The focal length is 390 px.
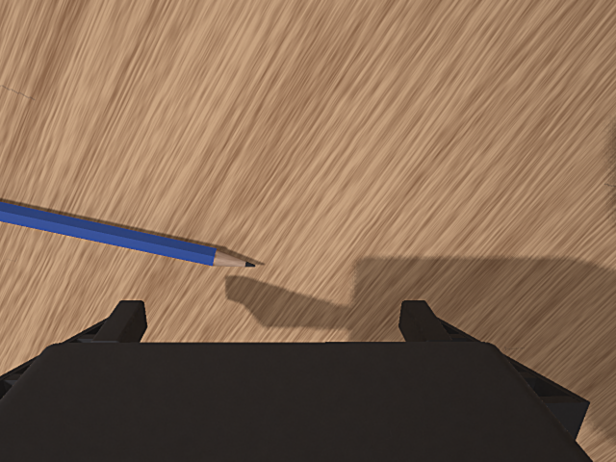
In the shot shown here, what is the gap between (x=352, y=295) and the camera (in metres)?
0.180

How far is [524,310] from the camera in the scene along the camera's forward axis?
189 mm

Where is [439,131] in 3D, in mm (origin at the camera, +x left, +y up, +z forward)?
(-51, 39, 155)

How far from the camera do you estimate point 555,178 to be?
0.167 m

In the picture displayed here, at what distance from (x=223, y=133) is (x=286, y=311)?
3.33 inches

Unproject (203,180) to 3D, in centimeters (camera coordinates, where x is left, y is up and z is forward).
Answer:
(4.3, 2.0, 15.5)

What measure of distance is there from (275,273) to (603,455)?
0.217 meters

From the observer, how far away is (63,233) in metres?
0.149

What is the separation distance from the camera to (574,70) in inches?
5.97

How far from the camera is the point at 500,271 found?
7.12 inches

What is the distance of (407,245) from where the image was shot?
172 millimetres

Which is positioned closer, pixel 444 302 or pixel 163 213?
pixel 163 213

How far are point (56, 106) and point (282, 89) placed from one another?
8.6cm

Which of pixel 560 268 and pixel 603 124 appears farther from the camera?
pixel 560 268

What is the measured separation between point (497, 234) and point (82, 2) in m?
0.184

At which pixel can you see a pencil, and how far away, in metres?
[64, 225], 0.148 metres

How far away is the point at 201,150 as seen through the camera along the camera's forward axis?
15.0 centimetres
